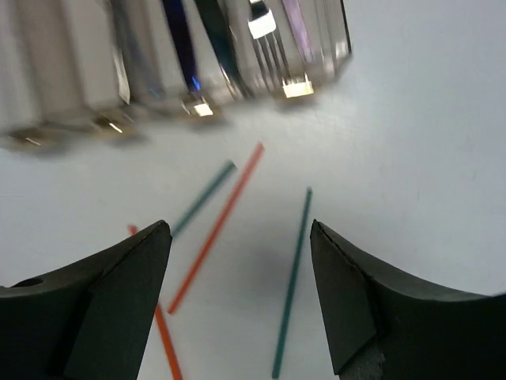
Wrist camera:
Can you confirm the jaws are lined up with the orange chopstick seen at 255,157 to within 1.3 inches? (yes/no)
no
Distance the end effector must still advance to draw level with the orange chopstick seen at 255,157?
5.1 inches
How far apart sideways are the gripper tips and the teal chopstick seen at 281,340, and in what direction?
right by 1.4 inches
Distance of the teal chopstick seen at 281,340 from the lens?
12.0 inches
